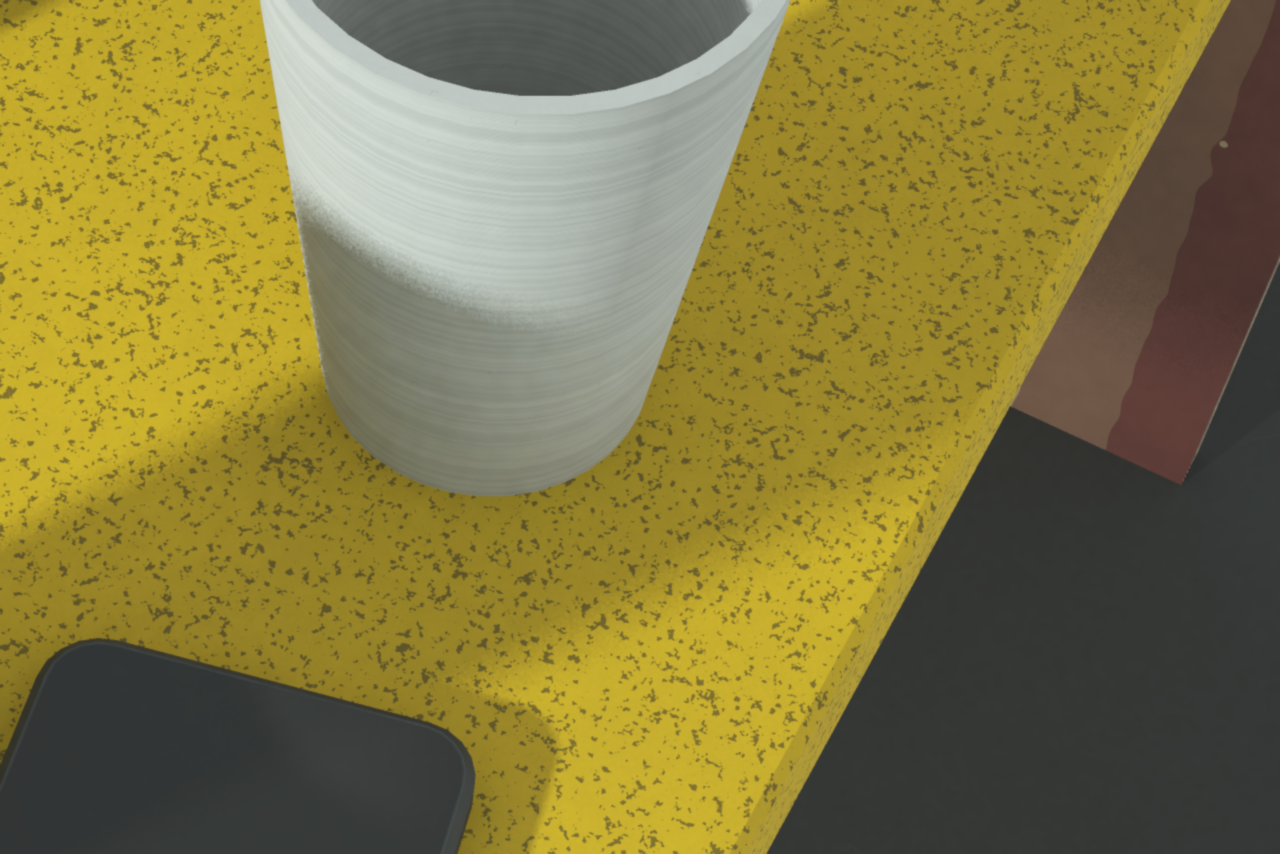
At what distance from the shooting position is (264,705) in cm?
48.4

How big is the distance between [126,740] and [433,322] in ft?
0.254

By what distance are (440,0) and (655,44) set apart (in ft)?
0.113

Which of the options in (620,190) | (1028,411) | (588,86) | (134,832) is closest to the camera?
(620,190)

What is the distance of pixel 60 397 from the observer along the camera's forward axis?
0.521 m

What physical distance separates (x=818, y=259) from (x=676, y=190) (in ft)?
0.337

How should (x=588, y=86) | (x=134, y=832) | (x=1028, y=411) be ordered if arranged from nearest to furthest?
(x=134, y=832)
(x=588, y=86)
(x=1028, y=411)

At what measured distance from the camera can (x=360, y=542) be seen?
20.13 inches

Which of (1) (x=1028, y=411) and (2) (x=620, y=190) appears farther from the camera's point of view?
(1) (x=1028, y=411)

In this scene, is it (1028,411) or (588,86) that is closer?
(588,86)

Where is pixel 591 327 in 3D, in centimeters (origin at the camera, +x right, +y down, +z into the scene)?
(-0.7, -1.5, 47.6)

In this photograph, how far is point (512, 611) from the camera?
1.663 feet

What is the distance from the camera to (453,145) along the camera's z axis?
1.407 feet

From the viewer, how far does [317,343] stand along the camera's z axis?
1.711ft

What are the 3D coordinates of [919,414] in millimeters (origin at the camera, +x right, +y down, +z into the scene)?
(46, -2, 535)

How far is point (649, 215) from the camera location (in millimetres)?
453

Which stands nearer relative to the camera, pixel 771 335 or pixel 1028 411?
pixel 771 335

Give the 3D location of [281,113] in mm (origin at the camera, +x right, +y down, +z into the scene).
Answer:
(-51, -45, 463)

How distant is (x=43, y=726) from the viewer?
0.479m

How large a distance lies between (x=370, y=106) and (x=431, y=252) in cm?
3.2

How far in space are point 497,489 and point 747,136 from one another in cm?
8.8

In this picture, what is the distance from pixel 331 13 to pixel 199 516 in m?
0.084

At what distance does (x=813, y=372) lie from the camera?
538 millimetres
